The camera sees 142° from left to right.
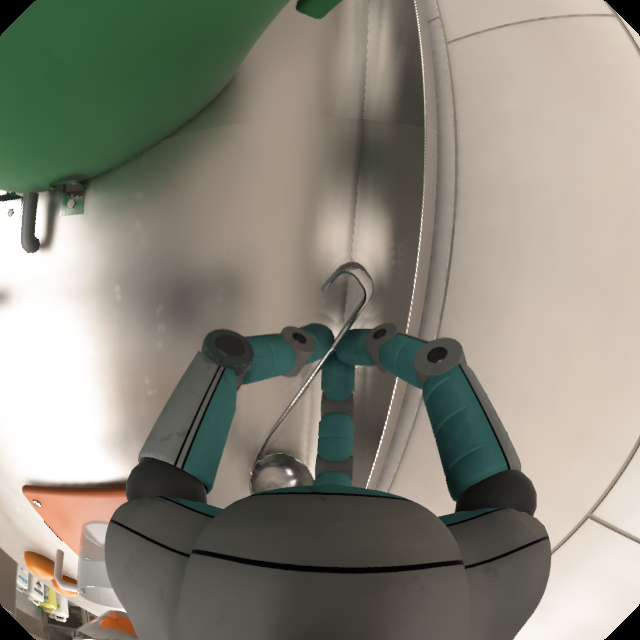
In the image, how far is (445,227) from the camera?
0.20m

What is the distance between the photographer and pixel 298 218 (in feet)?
0.78

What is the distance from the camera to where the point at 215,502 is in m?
0.27

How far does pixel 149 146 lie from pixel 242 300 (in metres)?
0.17

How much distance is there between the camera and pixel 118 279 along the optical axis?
16.6 centimetres

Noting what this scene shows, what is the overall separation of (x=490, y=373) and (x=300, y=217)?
8.76 inches

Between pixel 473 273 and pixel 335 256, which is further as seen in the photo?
pixel 335 256

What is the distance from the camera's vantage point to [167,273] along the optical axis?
0.619ft

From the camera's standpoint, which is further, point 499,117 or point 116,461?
point 116,461

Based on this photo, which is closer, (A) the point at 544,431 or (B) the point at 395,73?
(A) the point at 544,431

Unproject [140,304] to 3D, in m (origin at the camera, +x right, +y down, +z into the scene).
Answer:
(-0.152, -0.013, 0.182)

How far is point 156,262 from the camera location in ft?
0.59

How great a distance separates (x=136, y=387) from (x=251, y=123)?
0.27 metres

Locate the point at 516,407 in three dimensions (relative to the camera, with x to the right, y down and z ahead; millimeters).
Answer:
(152, 68, 151)

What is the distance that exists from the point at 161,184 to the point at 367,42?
33.7cm

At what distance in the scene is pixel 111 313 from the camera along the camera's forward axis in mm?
168

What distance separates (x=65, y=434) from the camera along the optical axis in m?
0.15

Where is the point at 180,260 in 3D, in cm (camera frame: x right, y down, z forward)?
(-11.8, -5.0, 19.2)

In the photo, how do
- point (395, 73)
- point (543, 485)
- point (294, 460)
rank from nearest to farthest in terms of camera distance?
point (543, 485)
point (395, 73)
point (294, 460)

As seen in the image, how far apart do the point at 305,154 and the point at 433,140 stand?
0.13 meters

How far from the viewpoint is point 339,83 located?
0.21 m

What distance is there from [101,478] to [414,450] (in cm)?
36.0

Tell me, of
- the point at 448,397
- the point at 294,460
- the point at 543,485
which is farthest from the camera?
the point at 294,460
